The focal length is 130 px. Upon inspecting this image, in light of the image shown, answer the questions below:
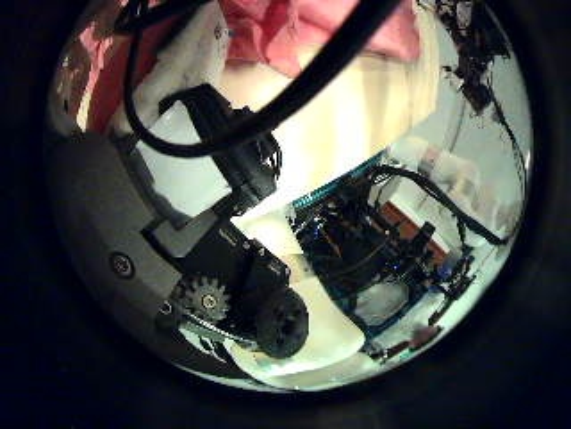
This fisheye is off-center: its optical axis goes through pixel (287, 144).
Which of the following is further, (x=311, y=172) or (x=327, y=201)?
(x=327, y=201)

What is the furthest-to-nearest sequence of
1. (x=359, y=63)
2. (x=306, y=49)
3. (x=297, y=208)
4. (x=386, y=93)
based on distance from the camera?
1. (x=297, y=208)
2. (x=386, y=93)
3. (x=359, y=63)
4. (x=306, y=49)

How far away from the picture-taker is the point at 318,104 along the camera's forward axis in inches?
6.51

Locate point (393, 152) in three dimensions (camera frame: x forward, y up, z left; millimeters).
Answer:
(349, -25, -327)

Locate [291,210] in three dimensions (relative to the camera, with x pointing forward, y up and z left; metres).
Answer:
(0.296, -0.152, -0.010)

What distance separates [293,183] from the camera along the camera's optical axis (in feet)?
0.681

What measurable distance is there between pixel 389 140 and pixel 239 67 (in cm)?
34.7

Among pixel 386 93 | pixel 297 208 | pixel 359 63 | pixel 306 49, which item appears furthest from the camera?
pixel 297 208

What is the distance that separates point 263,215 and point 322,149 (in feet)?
0.498

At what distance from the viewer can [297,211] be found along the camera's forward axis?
32.8cm

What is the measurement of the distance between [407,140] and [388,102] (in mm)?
189

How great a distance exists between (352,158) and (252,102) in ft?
0.673

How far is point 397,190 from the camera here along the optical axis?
117.7 centimetres

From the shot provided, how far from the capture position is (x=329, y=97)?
0.548ft

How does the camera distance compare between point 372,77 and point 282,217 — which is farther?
point 282,217

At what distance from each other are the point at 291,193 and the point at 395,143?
347mm

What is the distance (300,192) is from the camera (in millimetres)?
224

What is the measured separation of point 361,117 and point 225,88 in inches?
8.02

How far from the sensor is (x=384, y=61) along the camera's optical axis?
178mm

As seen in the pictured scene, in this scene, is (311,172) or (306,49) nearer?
(306,49)

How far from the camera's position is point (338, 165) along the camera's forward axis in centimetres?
23.3

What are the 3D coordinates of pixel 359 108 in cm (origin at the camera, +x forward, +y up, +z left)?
(19.6, 5.9, -11.5)

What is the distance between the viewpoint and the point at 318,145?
7.65 inches
